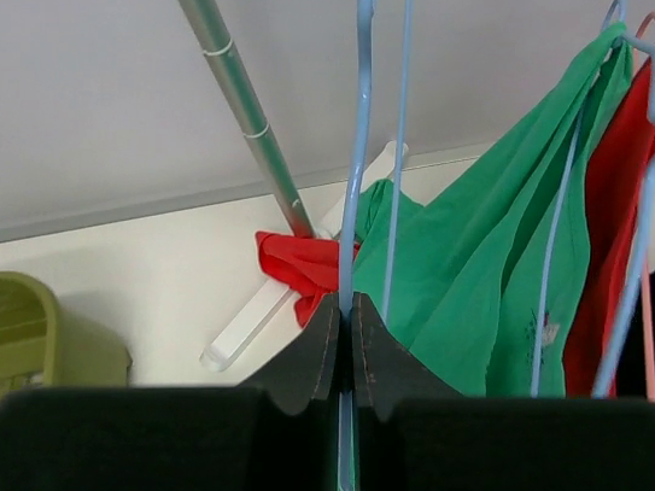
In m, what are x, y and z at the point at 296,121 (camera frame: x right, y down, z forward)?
(-0.038, -0.151, 0.578)

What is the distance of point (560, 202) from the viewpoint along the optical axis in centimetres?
28.5

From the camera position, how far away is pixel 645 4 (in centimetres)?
46.8

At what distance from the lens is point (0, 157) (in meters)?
0.589

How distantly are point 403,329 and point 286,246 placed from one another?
0.530ft

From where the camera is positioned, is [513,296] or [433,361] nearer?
[513,296]

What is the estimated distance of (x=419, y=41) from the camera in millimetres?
489

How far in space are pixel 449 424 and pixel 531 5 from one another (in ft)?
1.749

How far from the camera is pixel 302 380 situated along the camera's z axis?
0.083 m

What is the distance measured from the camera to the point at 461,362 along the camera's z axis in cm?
36.2

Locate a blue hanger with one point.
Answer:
(358, 136)

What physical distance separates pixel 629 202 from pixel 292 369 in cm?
26.5

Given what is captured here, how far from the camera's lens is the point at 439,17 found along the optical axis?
18.27 inches

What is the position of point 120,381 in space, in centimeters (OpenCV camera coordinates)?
(-23.8, 15.7, 54.7)

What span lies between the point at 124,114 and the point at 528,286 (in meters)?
0.466

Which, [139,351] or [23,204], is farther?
[23,204]

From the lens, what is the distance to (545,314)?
1.001 ft

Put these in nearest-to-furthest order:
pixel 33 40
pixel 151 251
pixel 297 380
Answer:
1. pixel 297 380
2. pixel 33 40
3. pixel 151 251
